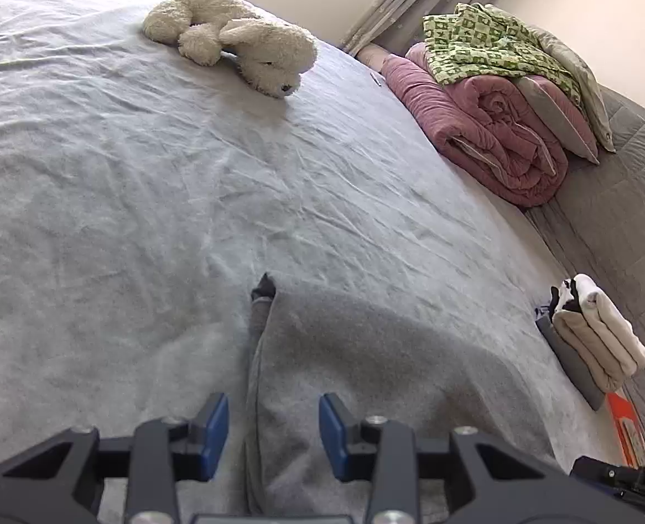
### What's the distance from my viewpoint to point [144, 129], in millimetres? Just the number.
343

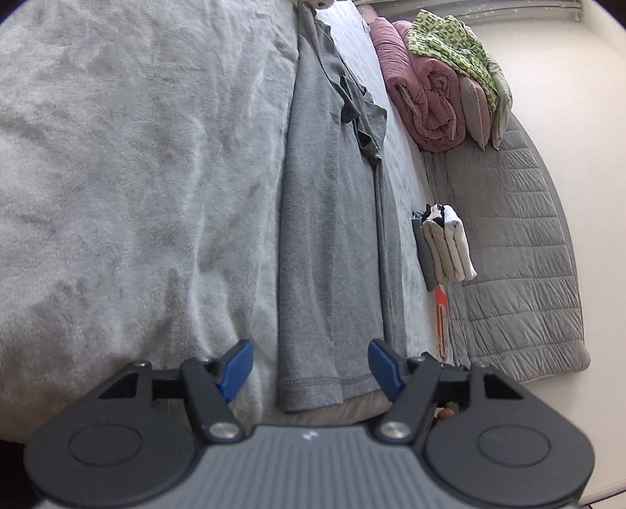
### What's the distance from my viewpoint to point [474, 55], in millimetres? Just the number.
873

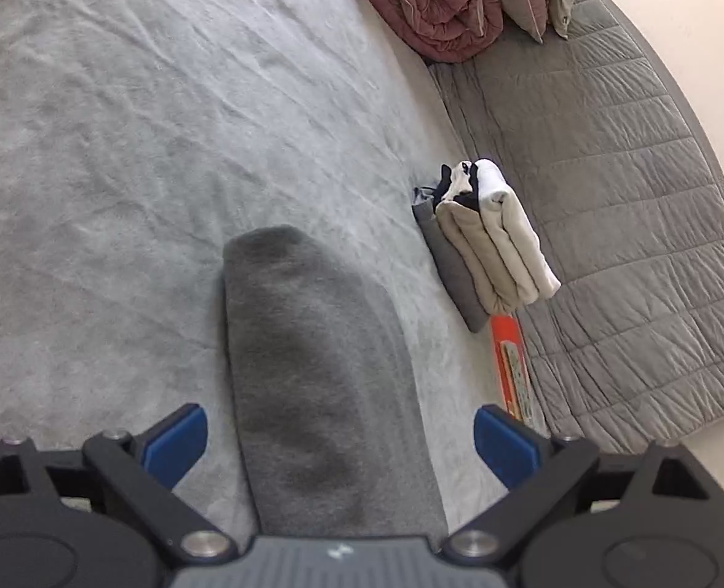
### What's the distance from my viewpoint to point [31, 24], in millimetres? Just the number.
153

